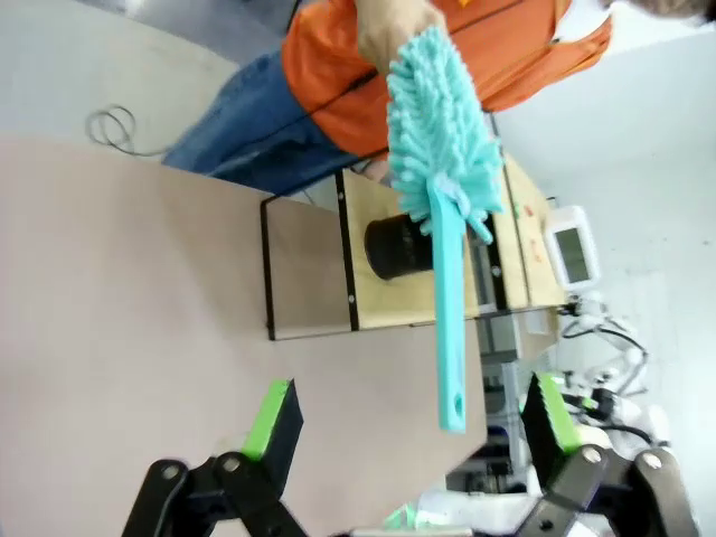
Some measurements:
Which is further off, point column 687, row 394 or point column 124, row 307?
point column 687, row 394

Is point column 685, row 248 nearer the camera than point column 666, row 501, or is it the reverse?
point column 666, row 501

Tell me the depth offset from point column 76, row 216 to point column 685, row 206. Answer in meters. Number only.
2.25

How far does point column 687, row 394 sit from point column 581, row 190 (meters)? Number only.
2.03

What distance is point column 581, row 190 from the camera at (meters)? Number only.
3.24

